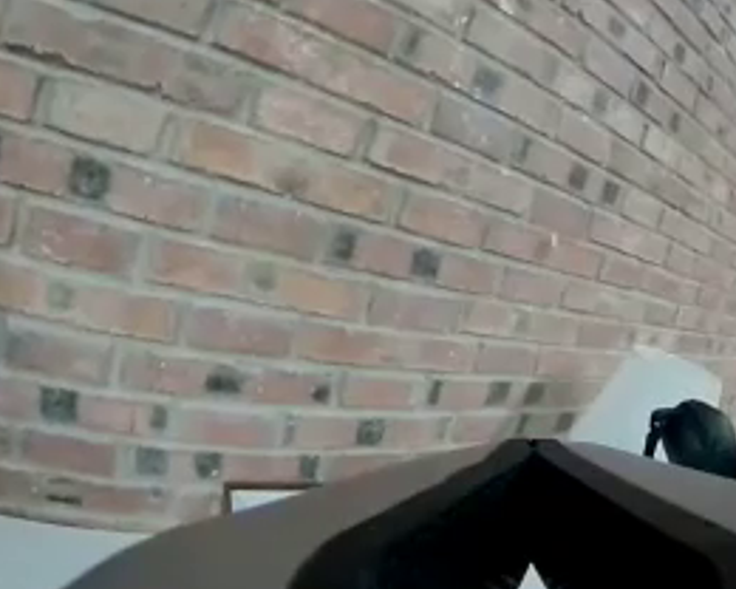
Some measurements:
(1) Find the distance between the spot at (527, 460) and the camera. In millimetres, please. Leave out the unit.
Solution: 101
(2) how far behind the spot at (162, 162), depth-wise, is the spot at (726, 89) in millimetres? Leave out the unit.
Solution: 183
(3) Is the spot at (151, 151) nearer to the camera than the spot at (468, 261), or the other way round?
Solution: spot at (151, 151)
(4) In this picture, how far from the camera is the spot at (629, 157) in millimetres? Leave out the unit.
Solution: 576
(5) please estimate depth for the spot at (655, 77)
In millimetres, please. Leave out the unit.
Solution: 538
